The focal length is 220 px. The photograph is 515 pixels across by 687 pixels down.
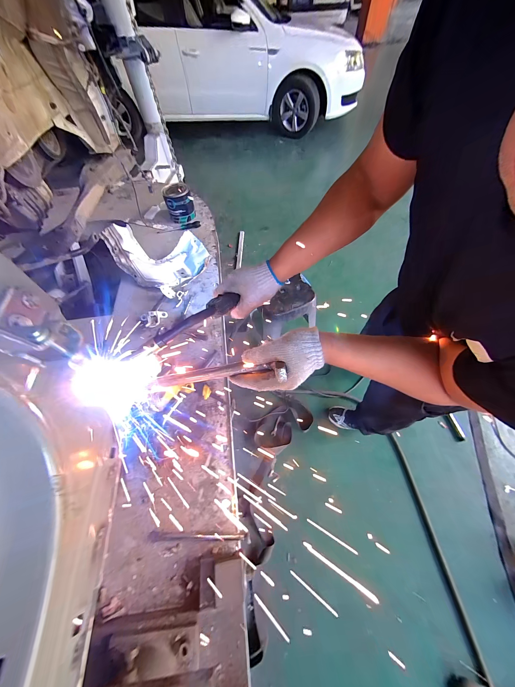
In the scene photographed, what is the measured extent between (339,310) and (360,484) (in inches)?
44.51

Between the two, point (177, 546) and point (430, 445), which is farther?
point (430, 445)

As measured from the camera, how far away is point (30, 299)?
0.229 metres

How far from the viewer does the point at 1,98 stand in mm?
537

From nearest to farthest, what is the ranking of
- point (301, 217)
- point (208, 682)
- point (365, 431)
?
1. point (208, 682)
2. point (365, 431)
3. point (301, 217)

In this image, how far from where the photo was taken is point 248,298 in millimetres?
423

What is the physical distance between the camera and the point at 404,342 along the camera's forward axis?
14.23 inches

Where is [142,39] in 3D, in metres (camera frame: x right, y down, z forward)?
(-0.681, -1.790, 1.294)

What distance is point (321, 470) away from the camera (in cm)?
112.8

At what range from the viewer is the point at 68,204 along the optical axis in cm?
163.4

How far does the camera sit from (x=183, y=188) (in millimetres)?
1313

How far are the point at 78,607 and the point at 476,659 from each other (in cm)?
144.3

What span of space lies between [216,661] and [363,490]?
864 mm

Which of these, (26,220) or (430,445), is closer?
(26,220)

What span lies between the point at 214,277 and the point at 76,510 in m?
0.996

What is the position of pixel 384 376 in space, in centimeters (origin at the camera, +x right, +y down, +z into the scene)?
(20.4, 5.3, 35.3)

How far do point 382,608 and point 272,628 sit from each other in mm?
447

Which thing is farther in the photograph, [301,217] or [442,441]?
[301,217]

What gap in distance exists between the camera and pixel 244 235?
6.707ft

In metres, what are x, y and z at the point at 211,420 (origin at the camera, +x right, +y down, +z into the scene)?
(-0.159, 0.265, 0.757)

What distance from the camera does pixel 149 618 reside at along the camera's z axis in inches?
20.00

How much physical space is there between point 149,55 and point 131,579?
249.8 cm

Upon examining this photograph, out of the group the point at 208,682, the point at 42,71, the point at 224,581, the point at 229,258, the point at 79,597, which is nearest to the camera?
the point at 79,597
